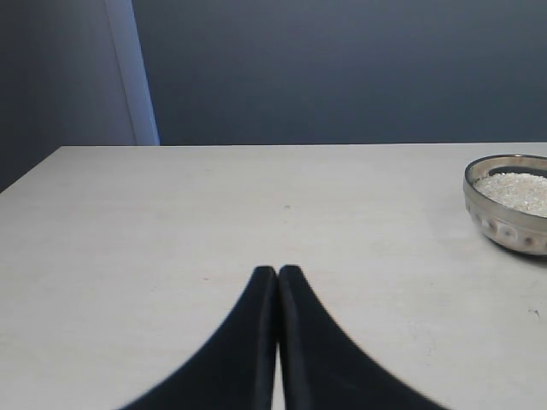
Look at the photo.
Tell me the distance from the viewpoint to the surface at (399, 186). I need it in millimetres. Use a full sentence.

The distance between the lens and the surface at (399, 186) is 584 millimetres.

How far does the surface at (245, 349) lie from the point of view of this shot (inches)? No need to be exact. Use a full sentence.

The distance between the lens and the surface at (245, 349) is 3 inches.

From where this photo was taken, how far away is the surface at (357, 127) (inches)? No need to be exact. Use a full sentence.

From where the picture was taken, the surface at (357, 127) is about 40 inches away.

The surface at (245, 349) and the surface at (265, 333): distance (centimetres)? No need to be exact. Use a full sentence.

Taking depth into account, the surface at (245, 349) and the surface at (265, 333) are 1 centimetre apart.

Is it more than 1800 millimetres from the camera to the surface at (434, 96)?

no

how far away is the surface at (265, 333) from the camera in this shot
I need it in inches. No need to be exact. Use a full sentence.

The camera is separated from the surface at (265, 333) by 3 inches.

